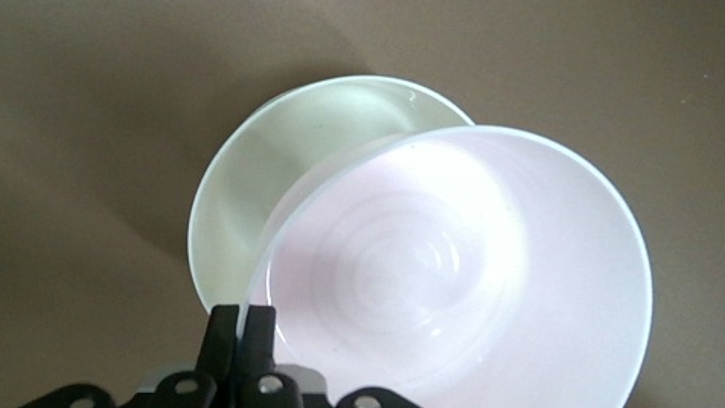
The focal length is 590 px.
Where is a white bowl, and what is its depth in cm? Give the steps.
Pixel: (290, 165)
Endpoints: (187, 254), (408, 82)
Size in pixels = √((408 - 187)² + (254 - 82)²) = 280 px
Actual size ≈ 11.7 cm
Distance from the camera = focal length · actual size / size in pixels = 590 · 11.7 / 280 = 24.7 cm
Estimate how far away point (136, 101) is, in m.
0.236
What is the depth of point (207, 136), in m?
0.244
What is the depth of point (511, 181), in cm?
17.8
